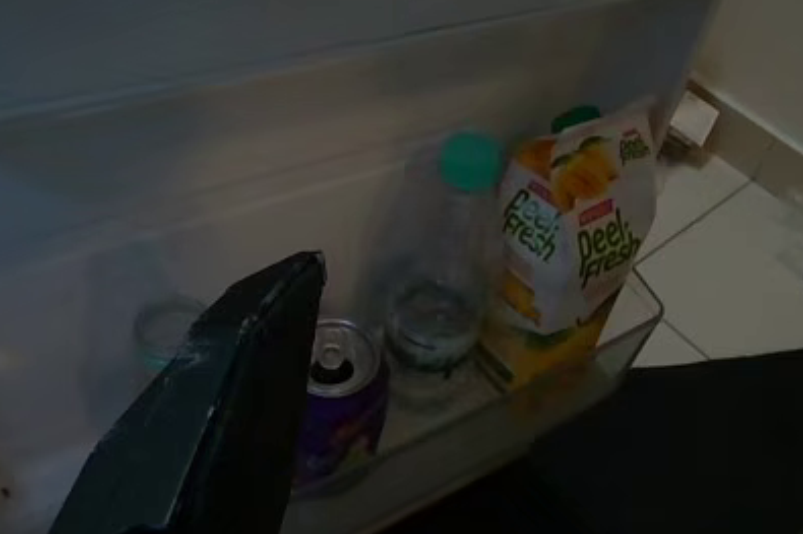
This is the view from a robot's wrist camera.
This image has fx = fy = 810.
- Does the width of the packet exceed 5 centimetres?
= Yes.
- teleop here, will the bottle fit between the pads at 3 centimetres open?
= No.
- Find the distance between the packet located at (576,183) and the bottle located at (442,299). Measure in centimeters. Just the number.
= 10.7
